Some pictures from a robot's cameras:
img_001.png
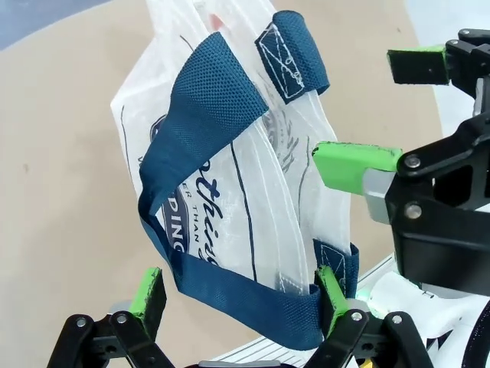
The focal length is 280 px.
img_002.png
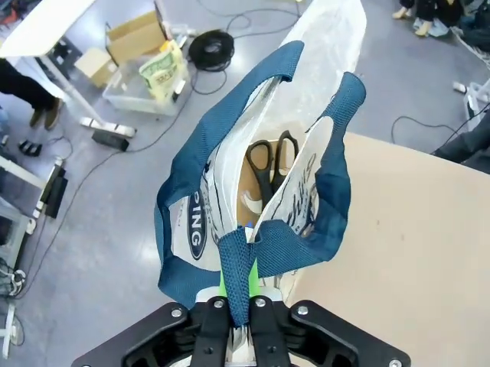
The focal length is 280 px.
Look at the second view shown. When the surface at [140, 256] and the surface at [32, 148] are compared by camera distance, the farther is the surface at [32, 148].
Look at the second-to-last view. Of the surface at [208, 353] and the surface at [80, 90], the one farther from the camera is the surface at [208, 353].
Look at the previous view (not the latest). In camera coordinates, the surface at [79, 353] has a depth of 7 cm.
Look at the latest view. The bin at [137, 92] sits 161 cm from the camera.
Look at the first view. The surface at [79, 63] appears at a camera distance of 31 cm.
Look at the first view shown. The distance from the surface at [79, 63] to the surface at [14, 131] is 14 cm.
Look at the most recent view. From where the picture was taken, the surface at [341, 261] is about 46 cm away.
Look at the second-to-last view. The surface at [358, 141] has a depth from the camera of 47 cm.
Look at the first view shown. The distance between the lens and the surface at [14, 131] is 29 cm.
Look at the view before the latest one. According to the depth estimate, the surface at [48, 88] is 30 cm from the camera.
